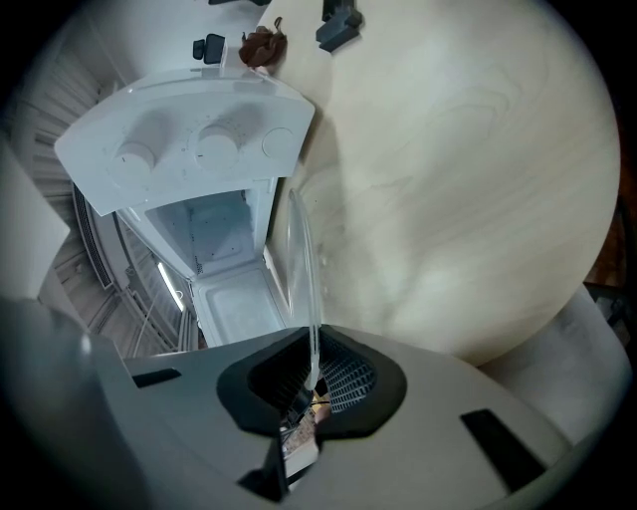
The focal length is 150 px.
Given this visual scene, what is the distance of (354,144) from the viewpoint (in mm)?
120

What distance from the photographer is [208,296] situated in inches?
14.14

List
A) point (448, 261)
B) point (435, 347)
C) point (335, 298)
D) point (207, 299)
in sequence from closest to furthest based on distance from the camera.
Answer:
point (448, 261), point (435, 347), point (335, 298), point (207, 299)

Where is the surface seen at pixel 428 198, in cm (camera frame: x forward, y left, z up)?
(8.7, -7.8, 3.8)

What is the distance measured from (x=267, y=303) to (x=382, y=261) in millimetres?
380

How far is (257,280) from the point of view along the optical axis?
43.5 centimetres

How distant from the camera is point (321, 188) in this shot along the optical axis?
17.7 centimetres

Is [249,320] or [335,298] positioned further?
[249,320]

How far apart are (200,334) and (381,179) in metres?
4.747

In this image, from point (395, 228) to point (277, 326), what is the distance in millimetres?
412

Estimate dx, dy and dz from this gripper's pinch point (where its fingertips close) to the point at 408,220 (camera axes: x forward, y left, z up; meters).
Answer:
(-0.001, -0.078, 0.079)

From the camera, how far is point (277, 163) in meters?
0.161

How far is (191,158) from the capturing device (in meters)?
0.101

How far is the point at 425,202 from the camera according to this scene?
0.296ft

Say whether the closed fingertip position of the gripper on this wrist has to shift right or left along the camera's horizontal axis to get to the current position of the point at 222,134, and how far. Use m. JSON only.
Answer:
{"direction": "left", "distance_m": 0.069}

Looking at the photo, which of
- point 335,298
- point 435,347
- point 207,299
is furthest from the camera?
point 207,299

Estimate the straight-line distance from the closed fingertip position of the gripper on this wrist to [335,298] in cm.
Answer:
12.3

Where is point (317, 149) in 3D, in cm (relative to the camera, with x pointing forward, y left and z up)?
(16.1, 0.0, 12.5)

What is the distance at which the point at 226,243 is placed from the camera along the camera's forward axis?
1.436 ft

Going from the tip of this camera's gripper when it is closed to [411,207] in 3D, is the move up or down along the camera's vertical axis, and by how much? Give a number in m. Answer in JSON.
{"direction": "up", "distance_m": 0.087}

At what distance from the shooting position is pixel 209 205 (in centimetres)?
45.7

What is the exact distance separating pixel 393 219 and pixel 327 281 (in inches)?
5.52

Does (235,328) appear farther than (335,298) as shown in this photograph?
Yes

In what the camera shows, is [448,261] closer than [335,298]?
Yes

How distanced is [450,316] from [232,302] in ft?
1.515

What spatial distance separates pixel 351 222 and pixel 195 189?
0.202 meters

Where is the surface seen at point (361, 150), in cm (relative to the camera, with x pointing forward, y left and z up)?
(11.7, -4.0, 9.2)
